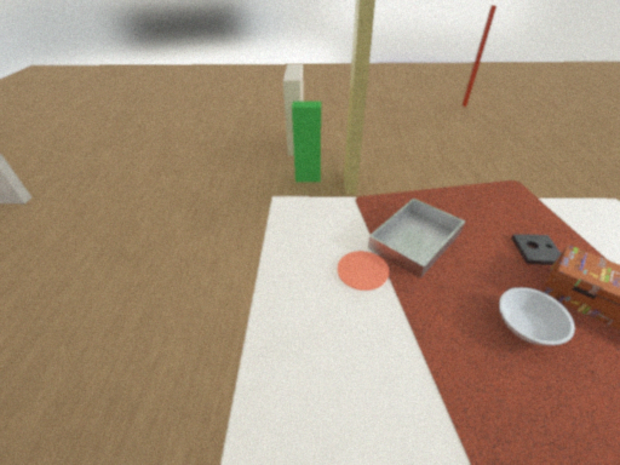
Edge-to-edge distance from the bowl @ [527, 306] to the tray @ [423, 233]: 12cm
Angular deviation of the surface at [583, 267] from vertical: 90 deg
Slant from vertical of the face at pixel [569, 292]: 0 deg
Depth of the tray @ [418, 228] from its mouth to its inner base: 3cm
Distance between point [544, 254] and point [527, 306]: 14cm
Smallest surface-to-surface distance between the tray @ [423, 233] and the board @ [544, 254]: 9cm
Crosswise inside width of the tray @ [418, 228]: 10cm
